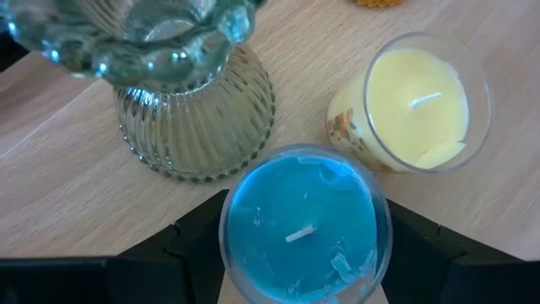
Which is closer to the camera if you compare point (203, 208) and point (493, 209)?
point (203, 208)

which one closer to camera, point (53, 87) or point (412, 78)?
point (412, 78)

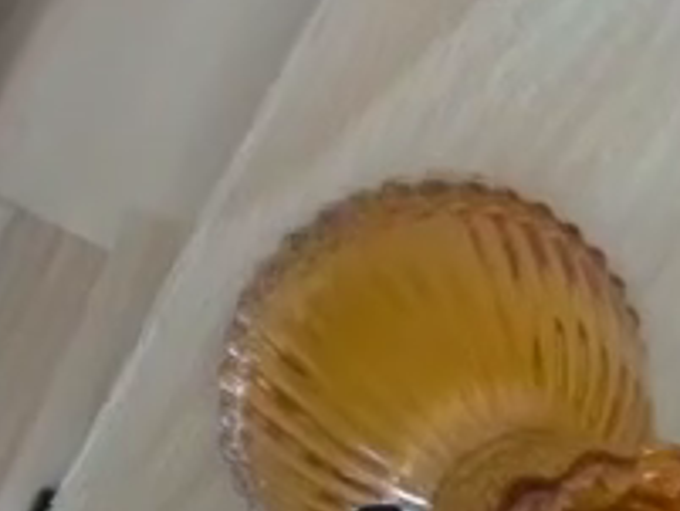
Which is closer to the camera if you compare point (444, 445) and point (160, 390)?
point (444, 445)

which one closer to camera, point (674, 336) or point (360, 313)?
point (360, 313)

